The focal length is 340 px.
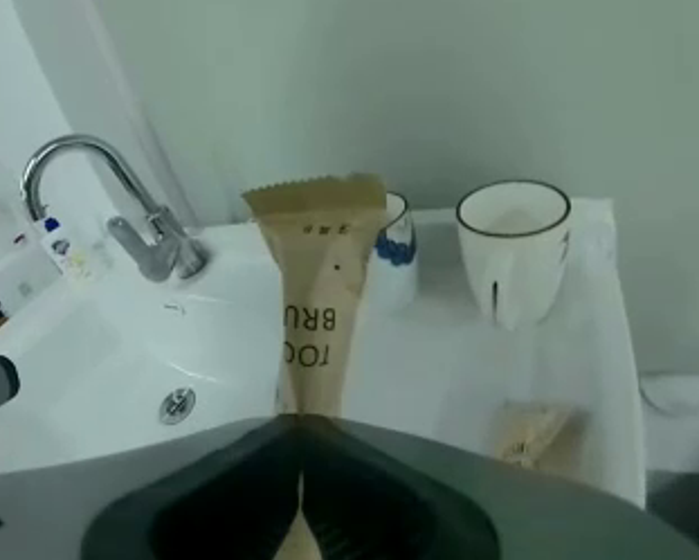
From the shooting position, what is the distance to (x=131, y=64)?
1.698 ft

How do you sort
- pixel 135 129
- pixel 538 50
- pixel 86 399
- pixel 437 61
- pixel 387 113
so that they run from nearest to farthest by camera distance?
pixel 538 50
pixel 437 61
pixel 387 113
pixel 86 399
pixel 135 129

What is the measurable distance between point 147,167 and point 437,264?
0.643m

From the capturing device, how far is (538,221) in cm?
23.1

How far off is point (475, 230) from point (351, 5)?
1.080ft

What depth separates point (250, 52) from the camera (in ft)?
1.390

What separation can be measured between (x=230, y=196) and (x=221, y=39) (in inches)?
11.86

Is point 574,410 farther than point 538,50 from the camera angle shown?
No

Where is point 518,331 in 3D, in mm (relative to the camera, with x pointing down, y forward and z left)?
(40, 251, -129)

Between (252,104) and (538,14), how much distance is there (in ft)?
1.348

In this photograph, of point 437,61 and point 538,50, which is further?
point 437,61

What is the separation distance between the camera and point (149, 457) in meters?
0.074

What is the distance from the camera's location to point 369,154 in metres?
0.462

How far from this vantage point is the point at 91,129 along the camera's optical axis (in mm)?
517

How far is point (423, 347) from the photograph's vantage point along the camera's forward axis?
27.4 centimetres

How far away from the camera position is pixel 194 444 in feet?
0.286

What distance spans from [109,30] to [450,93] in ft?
2.230

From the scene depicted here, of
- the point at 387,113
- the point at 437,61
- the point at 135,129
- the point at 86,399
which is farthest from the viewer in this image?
the point at 135,129

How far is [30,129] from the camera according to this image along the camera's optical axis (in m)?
0.566

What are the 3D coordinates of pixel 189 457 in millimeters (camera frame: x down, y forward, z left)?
(47, 77, 40)

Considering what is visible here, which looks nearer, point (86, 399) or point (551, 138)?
point (551, 138)

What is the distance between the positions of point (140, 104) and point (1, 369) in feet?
2.221

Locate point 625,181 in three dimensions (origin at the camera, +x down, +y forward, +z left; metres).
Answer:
(-0.110, 0.342, -0.332)
